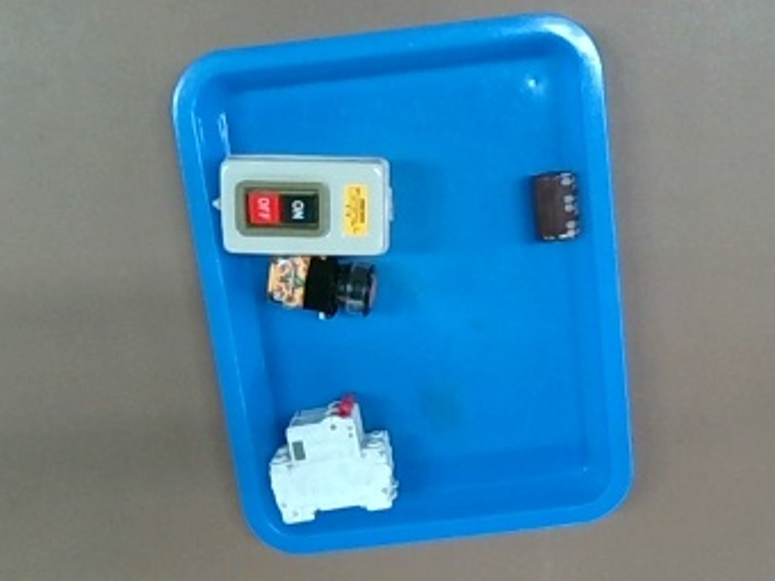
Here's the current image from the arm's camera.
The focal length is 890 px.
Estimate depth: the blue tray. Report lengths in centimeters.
60.3 centimetres
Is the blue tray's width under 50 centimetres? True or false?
True
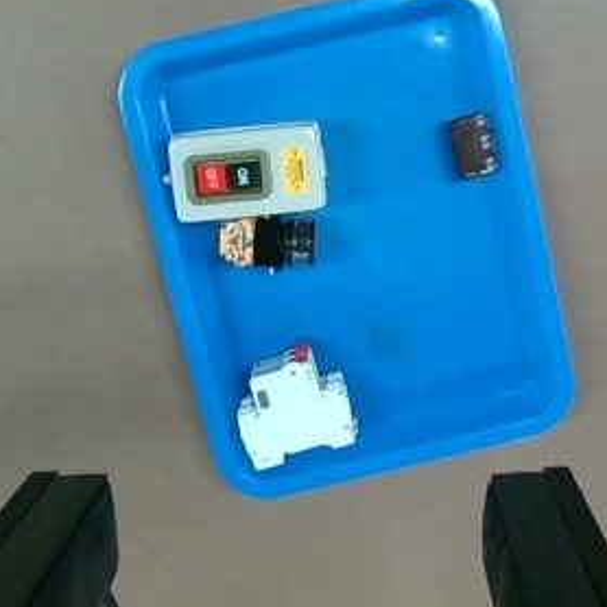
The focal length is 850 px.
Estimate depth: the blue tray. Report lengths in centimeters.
62.2 centimetres
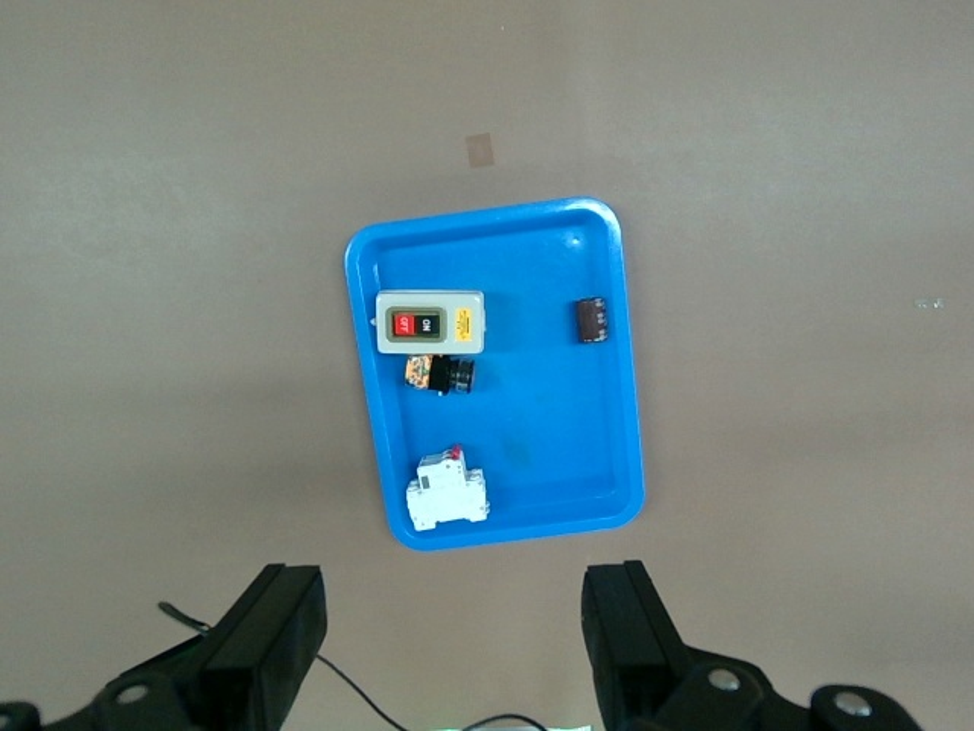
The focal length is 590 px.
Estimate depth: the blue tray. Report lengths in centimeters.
61.4 centimetres
